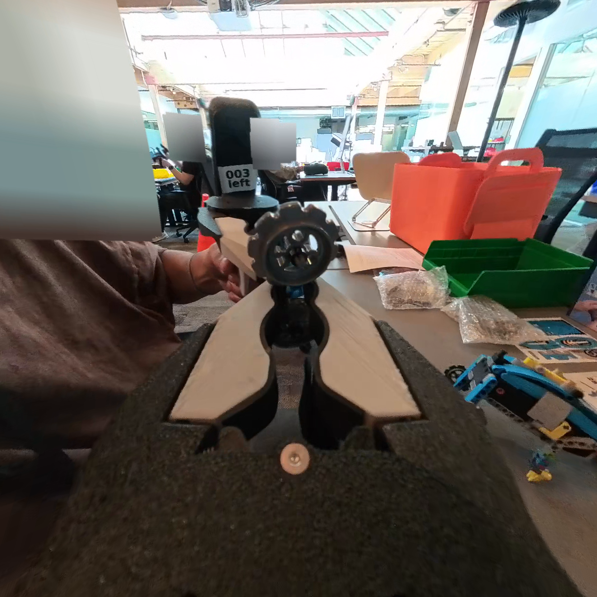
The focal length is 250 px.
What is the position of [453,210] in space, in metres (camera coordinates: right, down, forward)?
(0.433, -0.244, 0.698)

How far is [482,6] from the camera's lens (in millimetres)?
3783

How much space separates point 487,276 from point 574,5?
6445 millimetres

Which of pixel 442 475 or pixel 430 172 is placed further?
pixel 430 172

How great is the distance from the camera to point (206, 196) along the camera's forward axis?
221.6cm

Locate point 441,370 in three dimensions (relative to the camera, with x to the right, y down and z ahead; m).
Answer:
(0.242, 0.122, 0.423)

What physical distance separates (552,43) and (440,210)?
6.172 m

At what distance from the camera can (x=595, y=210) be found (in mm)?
1670

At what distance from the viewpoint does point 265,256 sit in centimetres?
10.0

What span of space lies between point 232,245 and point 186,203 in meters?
3.613

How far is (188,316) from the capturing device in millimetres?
1761

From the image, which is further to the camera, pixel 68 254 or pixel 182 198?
pixel 182 198

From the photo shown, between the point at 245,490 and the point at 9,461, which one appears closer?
the point at 245,490

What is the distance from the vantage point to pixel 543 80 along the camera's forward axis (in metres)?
4.253

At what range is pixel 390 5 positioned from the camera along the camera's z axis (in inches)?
145.25

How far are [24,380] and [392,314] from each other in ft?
1.878

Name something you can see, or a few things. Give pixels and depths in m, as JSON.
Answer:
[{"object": "toothed grey wheel", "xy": [292, 250], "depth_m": 0.105}]

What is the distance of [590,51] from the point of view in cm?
366.8
